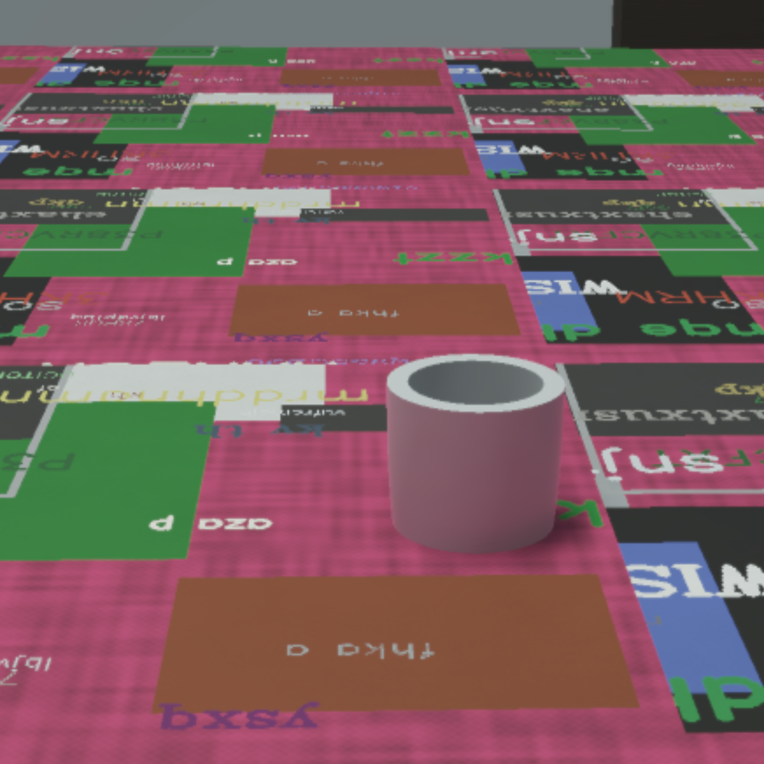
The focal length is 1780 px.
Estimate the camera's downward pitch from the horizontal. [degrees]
Approximately 19°.
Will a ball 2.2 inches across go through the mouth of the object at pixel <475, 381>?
No.
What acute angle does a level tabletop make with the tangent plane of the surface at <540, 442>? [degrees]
Approximately 89°.
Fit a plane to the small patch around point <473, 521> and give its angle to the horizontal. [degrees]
Approximately 86°.
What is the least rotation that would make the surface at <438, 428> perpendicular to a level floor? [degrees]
Approximately 0°.
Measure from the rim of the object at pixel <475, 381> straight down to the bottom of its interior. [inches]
Approximately 0.9 inches.
